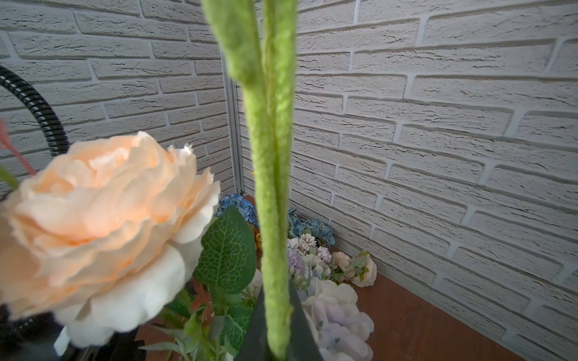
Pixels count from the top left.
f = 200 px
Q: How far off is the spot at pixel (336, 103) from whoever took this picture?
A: 55.2 centimeters
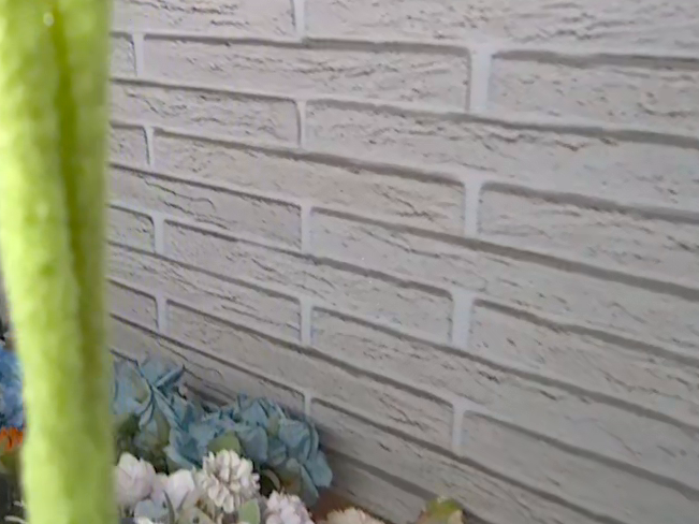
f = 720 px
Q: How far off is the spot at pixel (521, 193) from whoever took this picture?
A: 59.8 centimeters
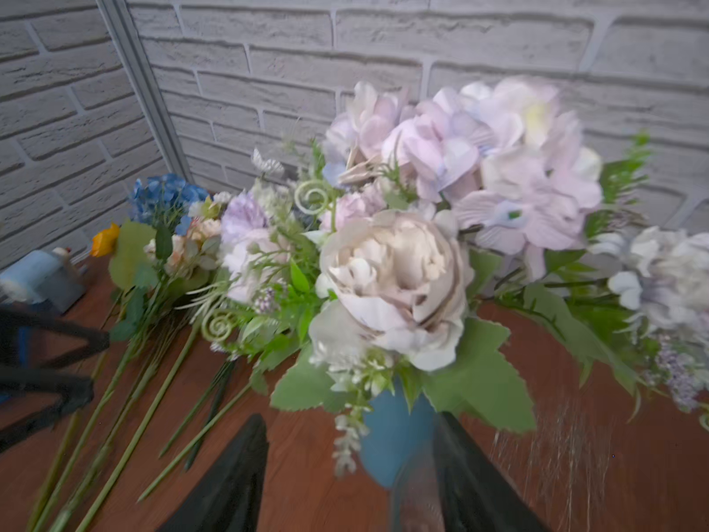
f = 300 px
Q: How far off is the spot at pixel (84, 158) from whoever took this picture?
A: 59.3 centimeters
